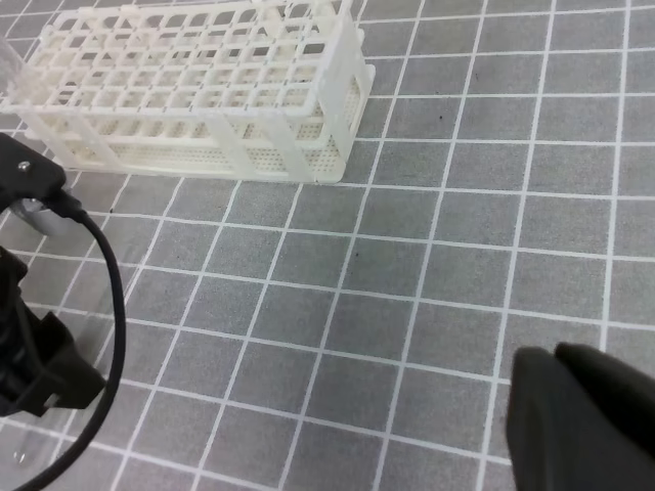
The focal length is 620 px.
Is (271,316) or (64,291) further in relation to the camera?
(64,291)

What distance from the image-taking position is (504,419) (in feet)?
0.99

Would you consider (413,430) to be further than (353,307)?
No

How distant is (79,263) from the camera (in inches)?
17.21

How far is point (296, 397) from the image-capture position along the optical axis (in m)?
0.34

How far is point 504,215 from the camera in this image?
358 millimetres

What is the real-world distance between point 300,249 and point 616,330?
18.1cm

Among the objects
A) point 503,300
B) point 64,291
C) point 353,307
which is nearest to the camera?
point 503,300

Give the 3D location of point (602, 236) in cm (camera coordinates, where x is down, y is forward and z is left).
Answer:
(-1.4, 33.4, -15.2)

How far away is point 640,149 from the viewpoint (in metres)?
0.35

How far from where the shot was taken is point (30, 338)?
322mm

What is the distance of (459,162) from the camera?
387 mm

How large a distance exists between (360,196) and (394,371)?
0.12 meters

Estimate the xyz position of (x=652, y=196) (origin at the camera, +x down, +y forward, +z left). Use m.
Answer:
(-0.035, 0.338, -0.181)

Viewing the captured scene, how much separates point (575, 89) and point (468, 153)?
0.255ft

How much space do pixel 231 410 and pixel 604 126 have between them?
272mm

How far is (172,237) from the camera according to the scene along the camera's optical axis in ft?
1.39

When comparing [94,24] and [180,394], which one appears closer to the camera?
[180,394]

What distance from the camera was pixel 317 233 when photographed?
390 mm

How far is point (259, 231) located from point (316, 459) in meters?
0.15

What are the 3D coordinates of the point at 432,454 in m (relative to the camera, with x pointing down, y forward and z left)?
(0.093, 0.302, -0.056)

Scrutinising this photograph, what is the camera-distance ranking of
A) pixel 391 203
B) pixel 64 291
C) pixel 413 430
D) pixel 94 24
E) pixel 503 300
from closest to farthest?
pixel 413 430
pixel 503 300
pixel 391 203
pixel 64 291
pixel 94 24

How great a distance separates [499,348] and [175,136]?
256 mm
